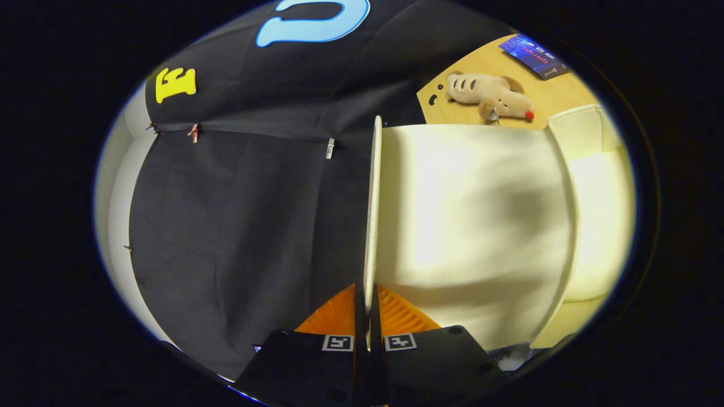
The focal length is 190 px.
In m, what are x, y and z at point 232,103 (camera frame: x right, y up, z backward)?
(-0.598, 0.549, -0.513)

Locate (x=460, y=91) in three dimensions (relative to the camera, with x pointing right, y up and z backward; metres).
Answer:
(0.230, 0.341, -0.323)

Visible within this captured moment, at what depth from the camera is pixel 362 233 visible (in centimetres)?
80.2

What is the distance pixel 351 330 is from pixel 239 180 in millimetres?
853

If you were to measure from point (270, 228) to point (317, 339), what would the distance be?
74.2 centimetres

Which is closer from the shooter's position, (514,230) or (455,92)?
(514,230)

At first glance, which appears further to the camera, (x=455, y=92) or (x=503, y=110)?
(x=455, y=92)

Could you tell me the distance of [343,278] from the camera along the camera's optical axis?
2.475ft

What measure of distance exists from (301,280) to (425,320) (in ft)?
2.435

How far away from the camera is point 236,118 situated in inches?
24.08

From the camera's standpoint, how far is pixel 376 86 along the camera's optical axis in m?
0.570

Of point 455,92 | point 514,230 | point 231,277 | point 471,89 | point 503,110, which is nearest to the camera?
point 514,230

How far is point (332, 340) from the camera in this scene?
0.062 meters

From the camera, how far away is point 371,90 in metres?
0.591

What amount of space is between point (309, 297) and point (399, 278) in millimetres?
707

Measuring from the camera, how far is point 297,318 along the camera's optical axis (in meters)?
0.658

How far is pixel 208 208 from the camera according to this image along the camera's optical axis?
1.982 ft

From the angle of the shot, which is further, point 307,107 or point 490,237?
point 307,107

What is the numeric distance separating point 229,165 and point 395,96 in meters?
0.815

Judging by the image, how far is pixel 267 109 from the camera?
0.615 meters

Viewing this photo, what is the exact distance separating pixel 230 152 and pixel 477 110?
0.989 meters

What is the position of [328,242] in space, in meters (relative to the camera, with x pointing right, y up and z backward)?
(-0.166, -0.155, -0.765)

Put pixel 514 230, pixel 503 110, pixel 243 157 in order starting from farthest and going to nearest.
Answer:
pixel 243 157 > pixel 503 110 > pixel 514 230
